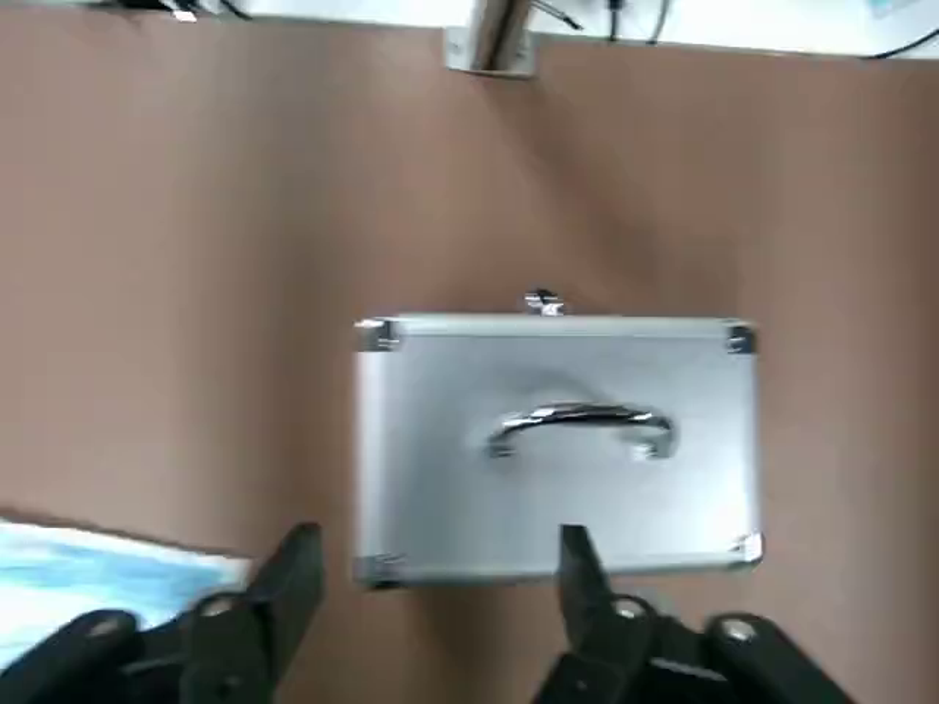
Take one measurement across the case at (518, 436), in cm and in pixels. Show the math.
True size ≈ 24.2 cm
Edge pixels: (357, 446), (755, 423)
Size in pixels = √((755 − 357)² + (446 − 423)²) = 399 px
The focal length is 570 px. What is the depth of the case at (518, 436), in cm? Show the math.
Depth = focal length × true size ÷ size in pixels = 570 × 24.2 ÷ 399 = 34.6 cm
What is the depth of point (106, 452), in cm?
44.2
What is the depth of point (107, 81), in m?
0.46
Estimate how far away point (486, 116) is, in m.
0.50
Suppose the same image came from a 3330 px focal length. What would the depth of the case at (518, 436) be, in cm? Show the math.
Depth = focal length × true size ÷ size in pixels = 3330 × 24.2 ÷ 399 = 202.0 cm
